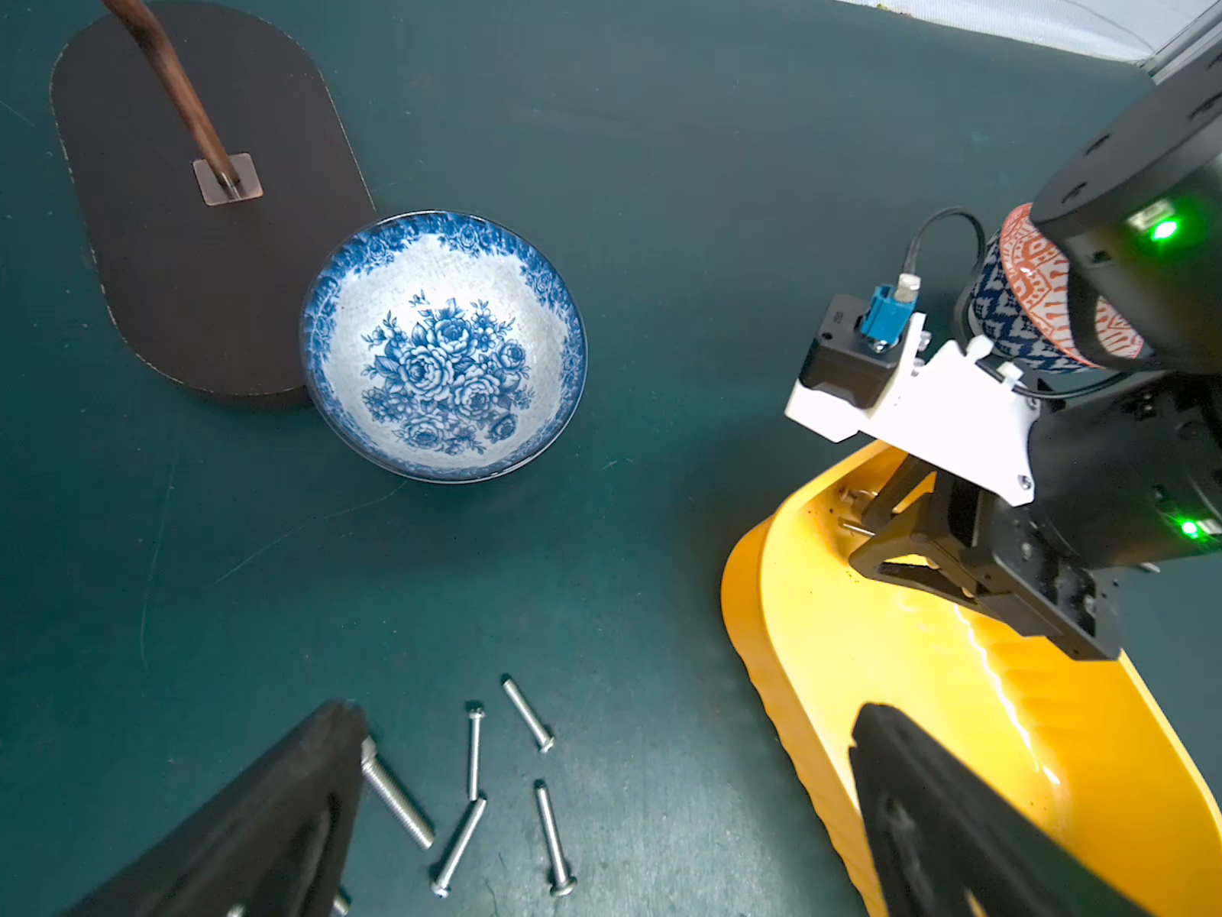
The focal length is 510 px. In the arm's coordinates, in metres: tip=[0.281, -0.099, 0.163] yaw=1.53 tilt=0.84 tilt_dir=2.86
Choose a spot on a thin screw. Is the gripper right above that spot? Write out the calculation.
Thin screw: pixel (507, 682)
Where the gripper would land: (524, 678)
Offset right in the picture: about -0.008 m
Offset up in the picture: about -0.001 m
Picture right, in the arm's axes = (cos(yaw), sin(yaw)) = (cos(1.53), sin(1.53)) = (0.041, 0.999)
Picture up, in the arm's axes = (-sin(yaw), cos(yaw)) = (-0.999, 0.041)
Move = offset right * picture right + offset up * picture up = -0.008 * (0.041, 0.999) + (-0.001) * (-0.999, 0.041) = (0.001, -0.008) m
Goal = tip + move = (0.281, -0.099) + (0.001, -0.008) = (0.282, -0.107) m
Length of the move = sqrt(0.001^2 + (-0.008)^2) = 0.008 m
Lined up (within 0.02 m)? 0.008 < 0.02, so yes
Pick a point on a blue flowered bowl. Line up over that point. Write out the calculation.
Blue flowered bowl: pixel (441, 319)
Where the gripper would land: (524, 678)
Offset right in the picture: about -0.052 m
Offset up in the picture: about 0.156 m
Picture right, in the arm's axes = (cos(yaw), sin(yaw)) = (cos(1.53), sin(1.53)) = (0.041, 0.999)
Picture up, in the arm's axes = (-sin(yaw), cos(yaw)) = (-0.999, 0.041)
Move = offset right * picture right + offset up * picture up = -0.052 * (0.041, 0.999) + 0.156 * (-0.999, 0.041) = (-0.158, -0.046) m
Goal = tip + move = (0.281, -0.099) + (-0.158, -0.046) = (0.123, -0.145) m
Length of the move = sqrt((-0.158)^2 + (-0.046)^2) = 0.165 m
Lined up before the move (within 0.02 m)? 0.165 >= 0.02, so no
